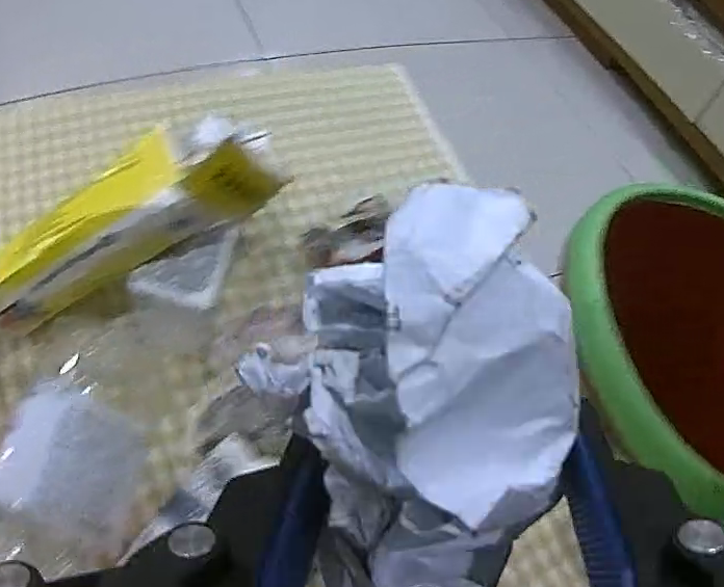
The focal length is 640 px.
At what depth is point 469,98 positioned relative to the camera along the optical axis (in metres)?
1.211

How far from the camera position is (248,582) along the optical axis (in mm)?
78

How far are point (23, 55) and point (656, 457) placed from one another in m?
1.209

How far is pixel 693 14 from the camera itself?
113.2cm

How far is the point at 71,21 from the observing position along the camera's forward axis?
110.9cm

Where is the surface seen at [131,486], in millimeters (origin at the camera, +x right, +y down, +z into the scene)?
(-89, 73, 224)

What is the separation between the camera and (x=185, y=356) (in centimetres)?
29.9

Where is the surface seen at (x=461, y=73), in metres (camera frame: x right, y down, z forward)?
(0.199, -0.456, 1.254)

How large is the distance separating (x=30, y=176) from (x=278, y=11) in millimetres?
1046

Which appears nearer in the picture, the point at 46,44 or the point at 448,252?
the point at 448,252

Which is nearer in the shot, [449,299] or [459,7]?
[449,299]

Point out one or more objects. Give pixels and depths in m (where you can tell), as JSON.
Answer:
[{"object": "torn yellow box", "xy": [123, 229], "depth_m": 0.234}, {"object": "crumpled grey-white paper", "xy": [456, 395], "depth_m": 0.094}, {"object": "clear plastic bottle", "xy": [60, 488]}]

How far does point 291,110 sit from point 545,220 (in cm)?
75.1

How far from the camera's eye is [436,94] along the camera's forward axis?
1.193 meters

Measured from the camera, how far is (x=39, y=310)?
0.818ft

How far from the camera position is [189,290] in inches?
10.33

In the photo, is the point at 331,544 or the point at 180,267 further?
the point at 180,267

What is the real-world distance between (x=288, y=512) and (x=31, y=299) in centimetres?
19.8
